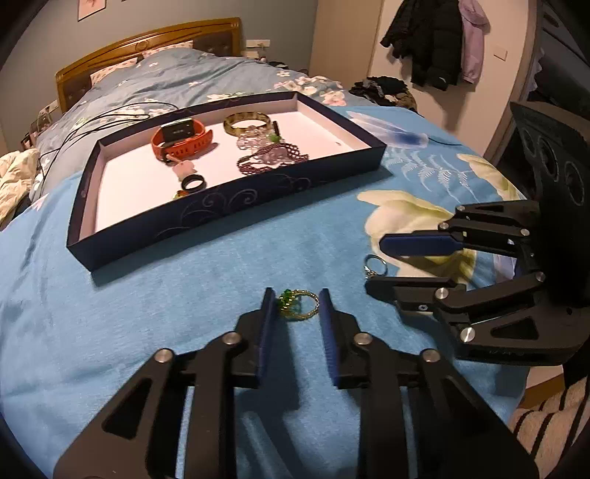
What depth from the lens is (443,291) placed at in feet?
0.311

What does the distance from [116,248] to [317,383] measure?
15.5cm

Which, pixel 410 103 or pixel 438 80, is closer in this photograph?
pixel 438 80

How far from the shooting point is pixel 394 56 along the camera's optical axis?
3.660 ft

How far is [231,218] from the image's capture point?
166 millimetres

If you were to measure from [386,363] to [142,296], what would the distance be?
0.139 metres

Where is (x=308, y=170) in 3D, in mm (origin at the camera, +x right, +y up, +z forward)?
(10, 54, 177)

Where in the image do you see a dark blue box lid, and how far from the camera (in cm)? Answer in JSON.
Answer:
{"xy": [236, 206], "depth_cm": 16.5}

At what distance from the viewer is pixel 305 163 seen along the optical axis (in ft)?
0.555

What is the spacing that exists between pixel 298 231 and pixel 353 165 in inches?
3.60

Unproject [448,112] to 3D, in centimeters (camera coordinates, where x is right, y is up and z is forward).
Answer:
(103.7, 85.6, 110.1)

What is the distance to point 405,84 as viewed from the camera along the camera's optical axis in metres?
1.259

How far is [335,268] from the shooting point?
5.77 inches

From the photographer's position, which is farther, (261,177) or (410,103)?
(410,103)

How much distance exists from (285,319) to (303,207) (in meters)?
0.092

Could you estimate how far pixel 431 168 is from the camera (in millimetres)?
257

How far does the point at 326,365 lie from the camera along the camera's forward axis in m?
0.106

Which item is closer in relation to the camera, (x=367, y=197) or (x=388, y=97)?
(x=367, y=197)
